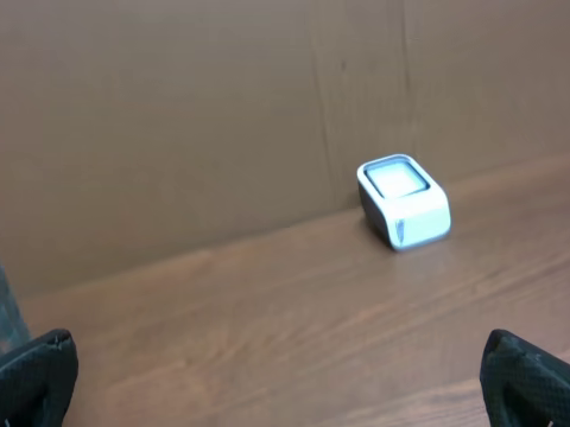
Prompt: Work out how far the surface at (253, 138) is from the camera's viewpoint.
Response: around 0.616 metres

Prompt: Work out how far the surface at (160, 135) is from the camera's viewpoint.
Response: around 0.595 metres

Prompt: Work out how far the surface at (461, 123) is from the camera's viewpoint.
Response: around 0.656 metres

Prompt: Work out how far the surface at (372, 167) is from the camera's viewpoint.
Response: around 0.578 metres

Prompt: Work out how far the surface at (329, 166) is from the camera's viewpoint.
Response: around 0.651 metres

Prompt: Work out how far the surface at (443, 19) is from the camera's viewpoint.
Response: around 0.590 metres

